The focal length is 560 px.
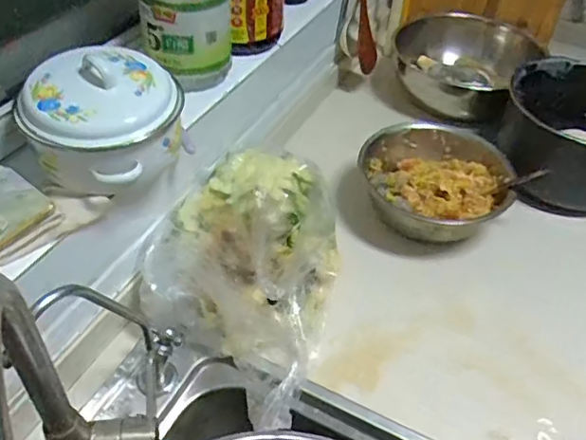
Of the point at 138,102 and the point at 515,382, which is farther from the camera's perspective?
the point at 515,382

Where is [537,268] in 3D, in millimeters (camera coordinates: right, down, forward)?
(338, 68, 776)

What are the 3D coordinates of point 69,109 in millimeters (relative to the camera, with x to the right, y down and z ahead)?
(-212, -105, 532)

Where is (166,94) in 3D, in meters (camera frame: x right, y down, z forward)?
(-0.130, -0.129, 0.573)

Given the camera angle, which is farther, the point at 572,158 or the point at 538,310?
the point at 572,158

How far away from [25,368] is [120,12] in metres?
0.460

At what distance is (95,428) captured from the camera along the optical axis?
19.55 inches

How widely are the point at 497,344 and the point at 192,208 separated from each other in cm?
41.7

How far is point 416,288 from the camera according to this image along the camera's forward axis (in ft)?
2.407

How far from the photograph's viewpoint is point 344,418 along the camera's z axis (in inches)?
23.45

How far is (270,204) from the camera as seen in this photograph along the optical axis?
69.4cm

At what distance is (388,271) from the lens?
0.750 meters

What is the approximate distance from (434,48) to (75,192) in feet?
2.878

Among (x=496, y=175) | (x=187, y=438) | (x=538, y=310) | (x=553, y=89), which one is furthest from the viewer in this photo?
(x=553, y=89)

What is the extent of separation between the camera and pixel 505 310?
2.403 feet

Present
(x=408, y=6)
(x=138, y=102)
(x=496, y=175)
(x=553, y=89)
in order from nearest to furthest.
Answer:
(x=138, y=102)
(x=496, y=175)
(x=553, y=89)
(x=408, y=6)

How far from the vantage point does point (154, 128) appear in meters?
0.557

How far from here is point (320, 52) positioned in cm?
107.6

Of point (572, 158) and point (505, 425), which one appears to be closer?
point (505, 425)

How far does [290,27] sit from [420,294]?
572mm

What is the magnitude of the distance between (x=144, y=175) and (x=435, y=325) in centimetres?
39.3

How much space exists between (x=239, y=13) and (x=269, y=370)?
476 millimetres

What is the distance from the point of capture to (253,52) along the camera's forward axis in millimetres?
814
